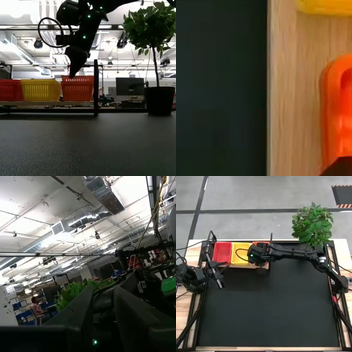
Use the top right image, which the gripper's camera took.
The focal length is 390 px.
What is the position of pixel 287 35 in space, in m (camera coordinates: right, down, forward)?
(0.012, -0.024, 0.188)

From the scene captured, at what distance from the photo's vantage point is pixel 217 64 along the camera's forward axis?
21.9 centimetres

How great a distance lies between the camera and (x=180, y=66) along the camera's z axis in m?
0.217

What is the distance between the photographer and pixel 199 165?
0.213 metres

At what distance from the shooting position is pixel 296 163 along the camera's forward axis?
0.594 ft

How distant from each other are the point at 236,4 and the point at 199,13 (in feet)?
0.065

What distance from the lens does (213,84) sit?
0.218 metres

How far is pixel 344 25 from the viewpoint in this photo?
18.5 centimetres

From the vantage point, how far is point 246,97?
0.219 metres

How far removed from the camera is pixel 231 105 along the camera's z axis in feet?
0.714

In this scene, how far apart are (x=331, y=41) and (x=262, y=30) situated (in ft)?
0.165

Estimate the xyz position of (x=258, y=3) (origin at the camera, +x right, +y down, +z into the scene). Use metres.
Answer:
(-0.002, -0.046, 0.225)

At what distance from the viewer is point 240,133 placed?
0.217 metres

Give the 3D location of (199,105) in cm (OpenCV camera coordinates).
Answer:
(-3.2, 1.0, 21.5)
